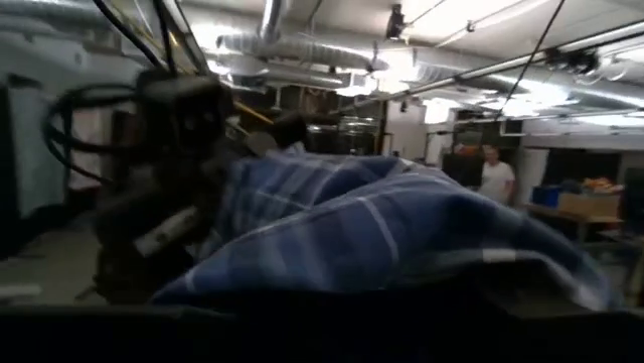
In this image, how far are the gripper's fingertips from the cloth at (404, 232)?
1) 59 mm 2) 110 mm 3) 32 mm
3) 32 mm
